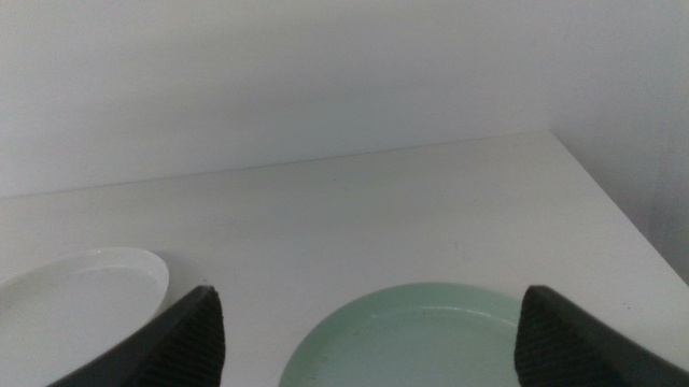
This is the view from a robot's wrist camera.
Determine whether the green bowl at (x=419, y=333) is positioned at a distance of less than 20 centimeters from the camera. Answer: No.
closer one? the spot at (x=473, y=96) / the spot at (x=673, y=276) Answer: The spot at (x=673, y=276).
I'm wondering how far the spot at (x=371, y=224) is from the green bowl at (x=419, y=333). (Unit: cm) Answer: 16.3 centimeters.
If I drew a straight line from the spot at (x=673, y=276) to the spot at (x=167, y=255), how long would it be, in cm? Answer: 43.7 centimeters.
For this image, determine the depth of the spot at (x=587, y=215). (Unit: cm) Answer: 44.5 centimeters.
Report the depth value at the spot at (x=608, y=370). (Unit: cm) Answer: 8.2 centimeters.
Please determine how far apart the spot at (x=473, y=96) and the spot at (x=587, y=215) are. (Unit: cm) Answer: 22.0 centimeters.
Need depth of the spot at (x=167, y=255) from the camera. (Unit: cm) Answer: 48.8 centimeters.
